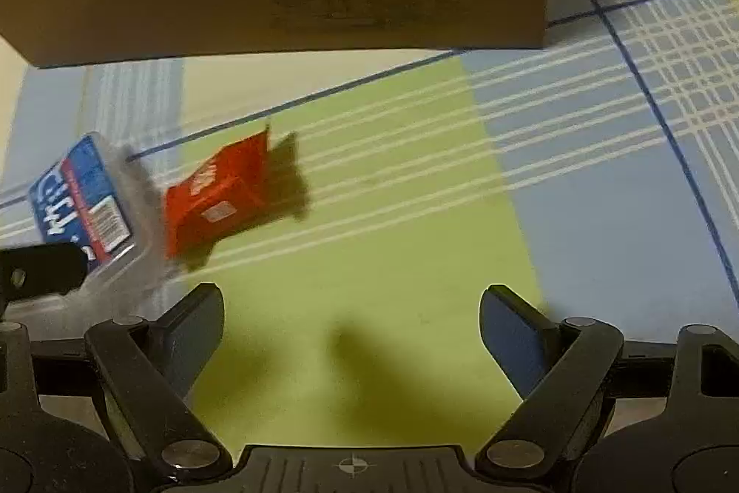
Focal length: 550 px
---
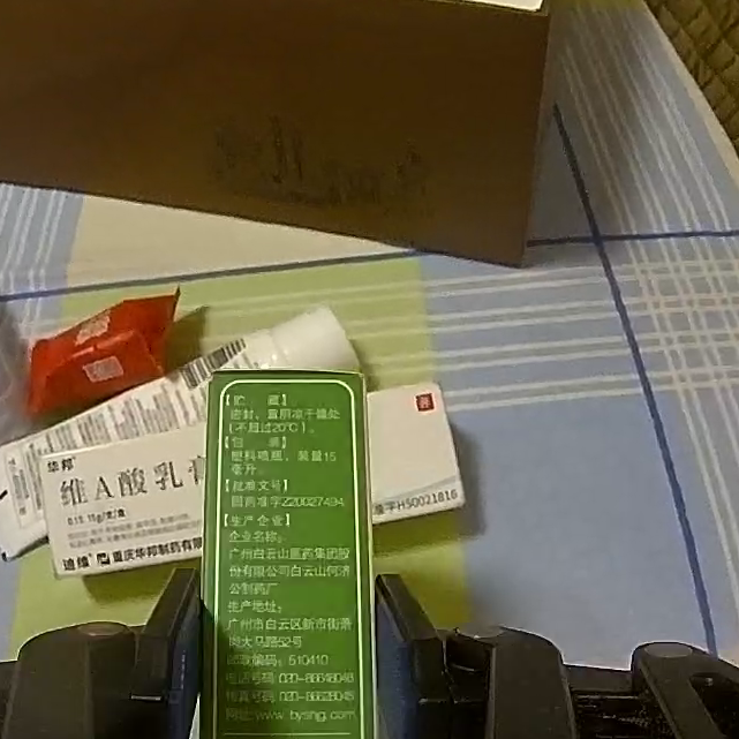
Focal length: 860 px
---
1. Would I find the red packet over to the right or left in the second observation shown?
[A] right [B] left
[B] left
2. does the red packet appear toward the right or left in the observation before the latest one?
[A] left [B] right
[A] left
